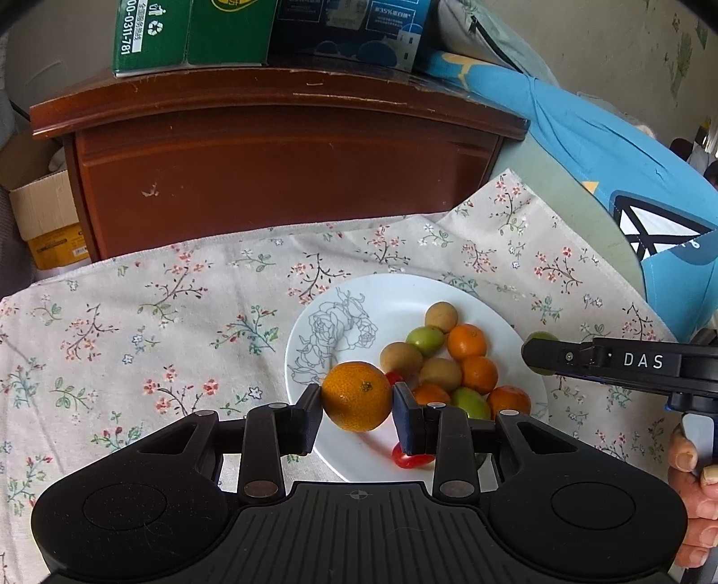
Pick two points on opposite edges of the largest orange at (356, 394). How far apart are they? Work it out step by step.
True size ≈ 3.1 cm
Edge pixels: (356, 361), (356, 431)
Size in the image = 431 − 361 = 70 px
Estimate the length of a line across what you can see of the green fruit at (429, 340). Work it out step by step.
True size ≈ 2.4 cm
Edge pixels: (414, 329), (439, 348)
Size in the image = √((439 − 414)² + (348 − 329)²) = 31 px
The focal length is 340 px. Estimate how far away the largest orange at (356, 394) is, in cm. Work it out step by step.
Depth = focal length × true size / size in the image = 340 × 3.1 / 70 = 15.1 cm
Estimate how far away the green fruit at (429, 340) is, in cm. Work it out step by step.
Depth = focal length × true size / size in the image = 340 × 2.4 / 31 = 26.3 cm
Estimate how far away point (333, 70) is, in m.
0.216
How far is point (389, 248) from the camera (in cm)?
35.0
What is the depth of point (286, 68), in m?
0.191
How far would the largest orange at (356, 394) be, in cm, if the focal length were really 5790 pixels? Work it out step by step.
Depth = focal length × true size / size in the image = 5790 × 3.1 / 70 = 256.4 cm
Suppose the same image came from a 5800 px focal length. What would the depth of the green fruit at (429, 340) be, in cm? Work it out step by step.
Depth = focal length × true size / size in the image = 5800 × 2.4 / 31 = 449.0 cm
